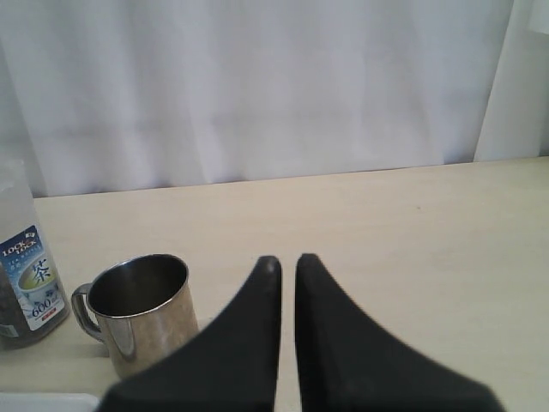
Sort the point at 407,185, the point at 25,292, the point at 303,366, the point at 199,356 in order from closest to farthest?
the point at 199,356 → the point at 303,366 → the point at 25,292 → the point at 407,185

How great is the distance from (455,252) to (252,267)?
233mm

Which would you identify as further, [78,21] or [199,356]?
[78,21]

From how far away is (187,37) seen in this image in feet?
2.020

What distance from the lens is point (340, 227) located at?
21.91 inches

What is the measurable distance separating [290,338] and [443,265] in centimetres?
19.6

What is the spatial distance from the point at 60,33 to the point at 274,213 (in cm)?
40.5

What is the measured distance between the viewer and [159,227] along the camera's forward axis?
60.4cm

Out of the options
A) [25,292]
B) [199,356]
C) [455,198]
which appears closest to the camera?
[199,356]

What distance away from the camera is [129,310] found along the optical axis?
391mm

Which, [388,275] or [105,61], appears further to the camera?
[105,61]

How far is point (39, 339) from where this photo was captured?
16.46 inches

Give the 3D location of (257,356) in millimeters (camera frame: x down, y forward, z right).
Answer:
(26, 65, -2)

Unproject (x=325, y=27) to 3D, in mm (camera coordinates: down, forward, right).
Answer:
(-231, 606, 74)

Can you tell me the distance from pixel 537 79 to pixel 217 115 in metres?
0.495

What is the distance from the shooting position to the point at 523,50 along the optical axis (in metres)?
0.633

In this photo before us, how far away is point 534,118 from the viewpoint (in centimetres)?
68.1

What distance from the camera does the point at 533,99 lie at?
0.668m

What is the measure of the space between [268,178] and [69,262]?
32.5cm

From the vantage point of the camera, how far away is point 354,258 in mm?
491

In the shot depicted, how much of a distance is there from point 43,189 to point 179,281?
482 millimetres

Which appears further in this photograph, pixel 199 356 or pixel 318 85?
pixel 318 85

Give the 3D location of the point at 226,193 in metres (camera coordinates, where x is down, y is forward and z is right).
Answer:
(0.007, 0.684, -0.077)
